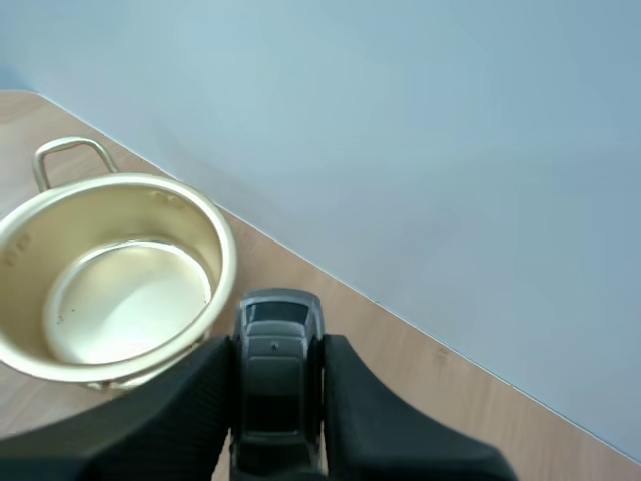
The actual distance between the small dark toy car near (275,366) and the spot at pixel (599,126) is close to 0.174m.
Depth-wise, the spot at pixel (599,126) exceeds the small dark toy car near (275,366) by 0.070m.
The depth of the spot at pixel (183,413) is 0.076m.
